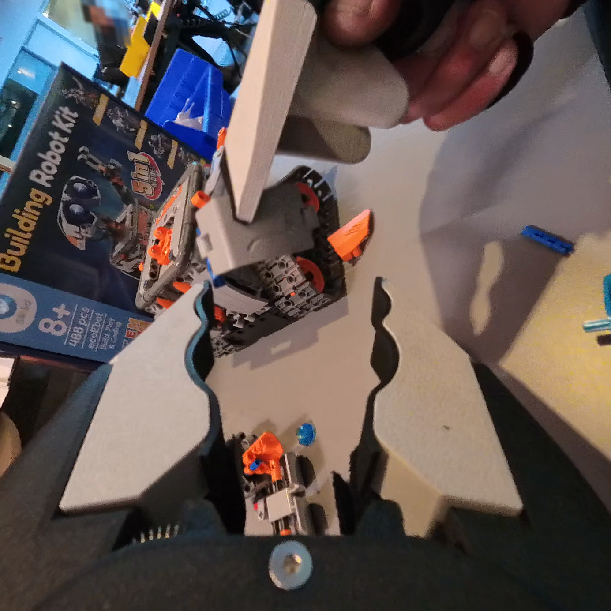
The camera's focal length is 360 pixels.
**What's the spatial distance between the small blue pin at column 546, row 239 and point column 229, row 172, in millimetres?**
about 151 millimeters

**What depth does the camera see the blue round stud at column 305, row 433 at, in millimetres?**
about 249 millimeters

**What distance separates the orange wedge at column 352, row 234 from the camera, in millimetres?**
about 270 millimeters

